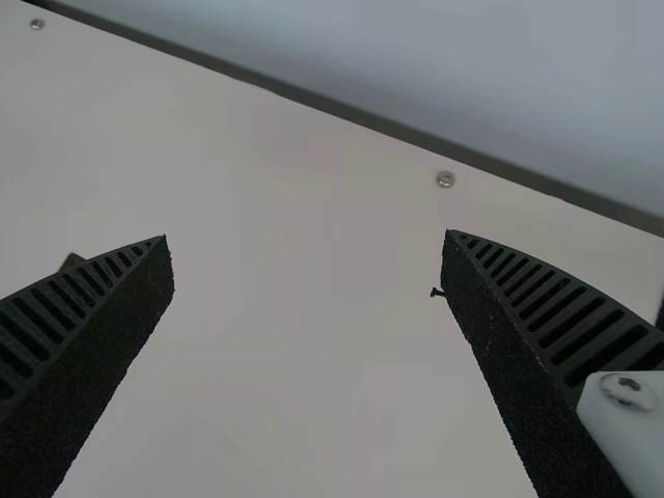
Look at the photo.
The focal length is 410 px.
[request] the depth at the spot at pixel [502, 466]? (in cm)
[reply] 25.4 cm.
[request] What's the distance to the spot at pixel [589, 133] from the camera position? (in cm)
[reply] 28.9 cm.
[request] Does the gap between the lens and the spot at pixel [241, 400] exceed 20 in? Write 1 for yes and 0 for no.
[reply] 0
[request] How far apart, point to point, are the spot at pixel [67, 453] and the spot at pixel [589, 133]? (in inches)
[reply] 13.4 in.
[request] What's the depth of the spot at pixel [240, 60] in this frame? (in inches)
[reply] 15.7 in.
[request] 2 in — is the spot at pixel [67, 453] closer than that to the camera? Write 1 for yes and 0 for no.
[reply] 0
